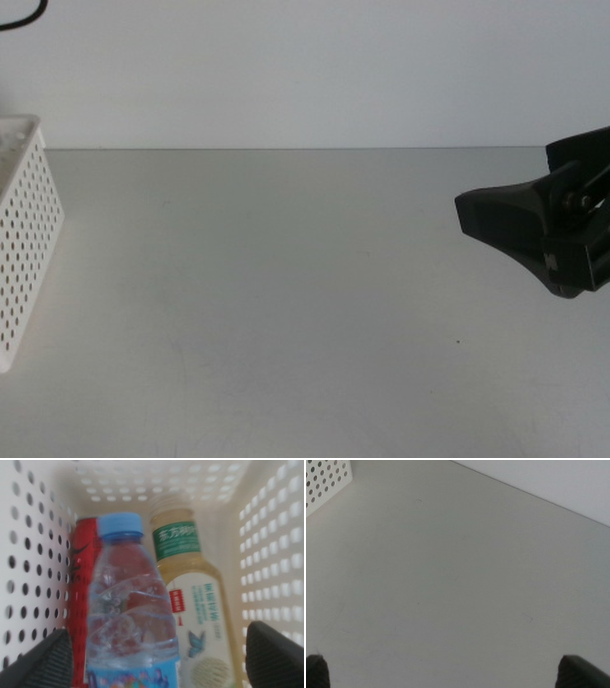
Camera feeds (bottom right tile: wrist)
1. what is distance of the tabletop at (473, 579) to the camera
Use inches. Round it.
21 in
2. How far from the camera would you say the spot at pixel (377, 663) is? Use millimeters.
456 mm
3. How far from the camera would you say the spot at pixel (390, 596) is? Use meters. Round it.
0.52 m
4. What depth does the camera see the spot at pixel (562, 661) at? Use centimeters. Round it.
11 cm
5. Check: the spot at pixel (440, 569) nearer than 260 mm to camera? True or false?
false
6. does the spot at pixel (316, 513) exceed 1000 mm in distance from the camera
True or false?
false
